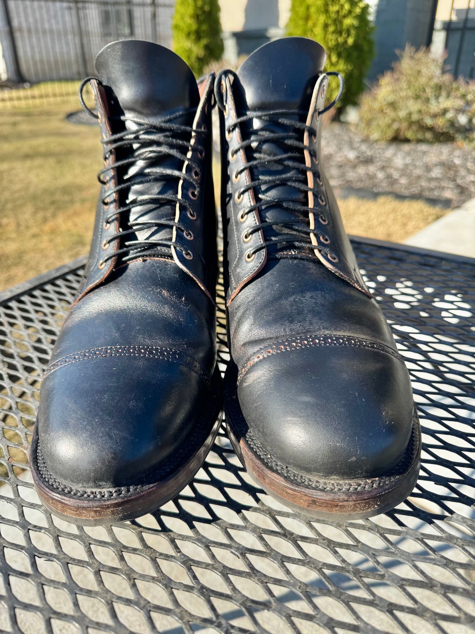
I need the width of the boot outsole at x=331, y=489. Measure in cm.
Probably around 9.0 centimetres.
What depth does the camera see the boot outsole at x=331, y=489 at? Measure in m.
0.305 metres or so.
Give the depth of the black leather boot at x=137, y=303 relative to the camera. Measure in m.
Somewhere near 0.368 metres.
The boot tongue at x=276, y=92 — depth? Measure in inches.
The boot tongue at x=276, y=92 sits about 17.5 inches away.
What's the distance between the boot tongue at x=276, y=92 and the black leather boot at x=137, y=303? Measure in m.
roughly 0.194 metres
